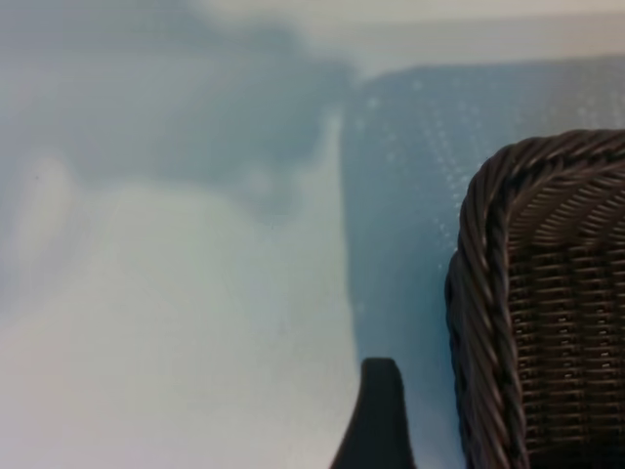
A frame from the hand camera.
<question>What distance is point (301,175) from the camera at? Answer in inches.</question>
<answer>About 13.7 inches</answer>
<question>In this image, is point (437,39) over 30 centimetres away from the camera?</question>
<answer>Yes</answer>
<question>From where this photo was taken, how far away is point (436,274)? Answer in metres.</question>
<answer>About 0.342 metres</answer>
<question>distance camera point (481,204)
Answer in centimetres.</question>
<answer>About 25.1 centimetres</answer>
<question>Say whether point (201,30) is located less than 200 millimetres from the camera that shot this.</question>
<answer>No</answer>
